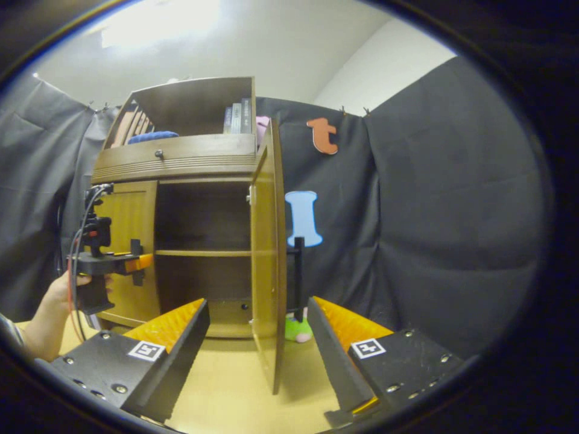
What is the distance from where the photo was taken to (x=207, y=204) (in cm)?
79.1

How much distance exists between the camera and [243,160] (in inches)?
19.45

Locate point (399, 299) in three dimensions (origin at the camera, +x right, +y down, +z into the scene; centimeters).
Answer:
(60.1, 47.3, 81.8)

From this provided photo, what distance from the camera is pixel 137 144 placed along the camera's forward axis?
1.398 feet

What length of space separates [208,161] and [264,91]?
82.50 inches

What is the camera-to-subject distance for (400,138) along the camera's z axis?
2.939 ft

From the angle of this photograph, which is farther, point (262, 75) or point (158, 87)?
point (262, 75)

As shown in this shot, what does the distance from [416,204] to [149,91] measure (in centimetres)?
137.8

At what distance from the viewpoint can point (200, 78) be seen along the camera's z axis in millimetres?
545

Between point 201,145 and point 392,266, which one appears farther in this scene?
point 392,266

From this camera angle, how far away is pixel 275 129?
238 millimetres

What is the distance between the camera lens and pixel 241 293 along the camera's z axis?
2.648 feet

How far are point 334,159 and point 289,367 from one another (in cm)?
109.7

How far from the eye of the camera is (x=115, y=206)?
1.261ft

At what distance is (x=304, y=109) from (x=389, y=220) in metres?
0.885

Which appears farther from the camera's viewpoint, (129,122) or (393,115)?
(393,115)

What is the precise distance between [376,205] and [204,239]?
3.067 feet

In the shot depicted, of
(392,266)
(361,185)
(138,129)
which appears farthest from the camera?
(361,185)

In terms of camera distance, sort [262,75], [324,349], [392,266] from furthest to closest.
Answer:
1. [262,75]
2. [392,266]
3. [324,349]

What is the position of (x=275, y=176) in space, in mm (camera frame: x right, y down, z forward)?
(-16, -54, 226)

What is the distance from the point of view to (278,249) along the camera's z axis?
0.709 ft

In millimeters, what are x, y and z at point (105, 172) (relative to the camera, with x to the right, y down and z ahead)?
(-558, -166, 379)

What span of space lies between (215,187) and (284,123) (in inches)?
26.95
